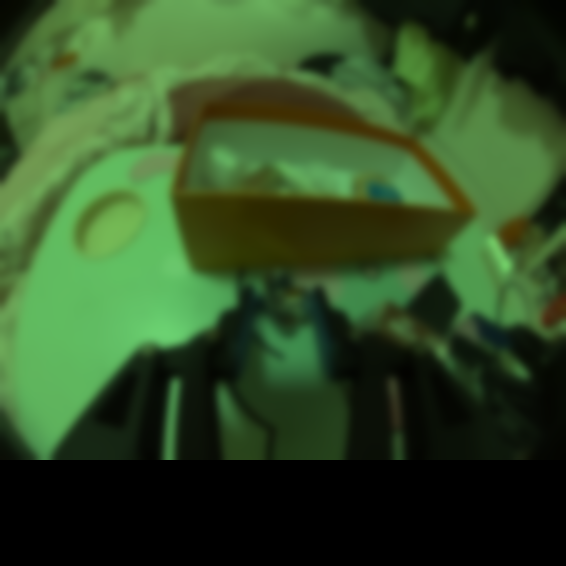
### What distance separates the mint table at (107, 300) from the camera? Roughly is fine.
Maybe 4 inches.

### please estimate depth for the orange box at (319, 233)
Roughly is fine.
5 inches from the camera.

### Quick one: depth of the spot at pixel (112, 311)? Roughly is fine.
The depth is 4 inches.

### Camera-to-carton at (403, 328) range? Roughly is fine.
Maybe 4 inches.

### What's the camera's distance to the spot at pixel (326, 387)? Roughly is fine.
That's 4 inches.

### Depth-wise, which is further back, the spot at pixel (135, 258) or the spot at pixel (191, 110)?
That's the spot at pixel (191, 110).

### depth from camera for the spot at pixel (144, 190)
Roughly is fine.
Depth: 7 inches.

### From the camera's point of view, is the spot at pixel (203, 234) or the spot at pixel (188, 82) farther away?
The spot at pixel (188, 82), it's more distant.

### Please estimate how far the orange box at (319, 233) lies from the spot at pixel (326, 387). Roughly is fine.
They're about 4 inches apart.

